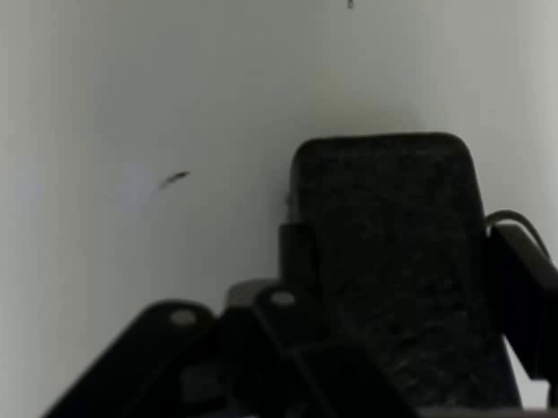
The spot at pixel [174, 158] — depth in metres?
Roughly 0.205 m from the viewpoint.
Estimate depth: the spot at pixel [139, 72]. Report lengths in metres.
The spot at pixel [139, 72] sits about 0.205 m away.
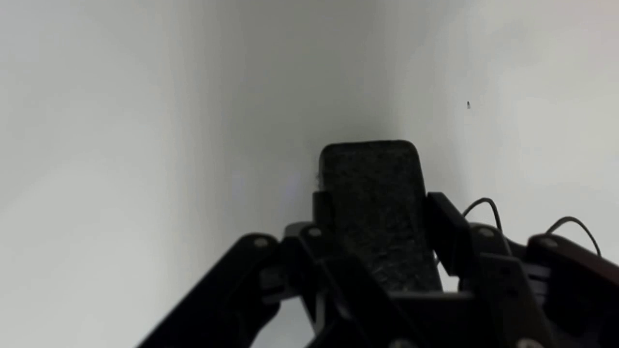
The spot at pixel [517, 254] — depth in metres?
Roughly 0.121 m from the viewpoint.
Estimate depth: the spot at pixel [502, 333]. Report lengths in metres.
The spot at pixel [502, 333] sits about 0.073 m away.
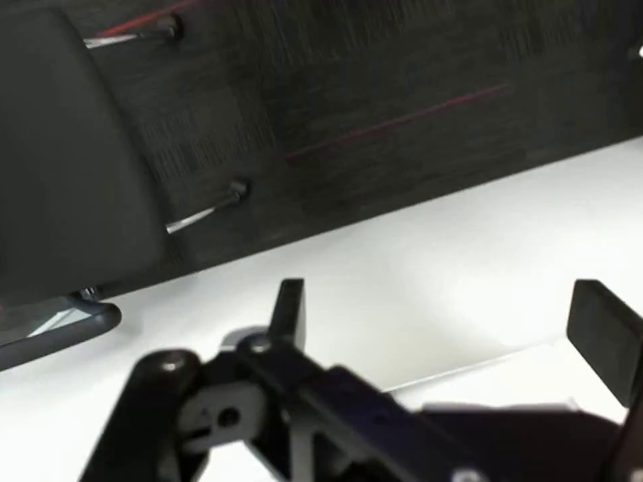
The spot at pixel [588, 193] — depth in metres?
Roughly 0.924 m from the viewpoint.
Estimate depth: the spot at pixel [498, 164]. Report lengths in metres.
The spot at pixel [498, 164] sits about 1.270 m away.
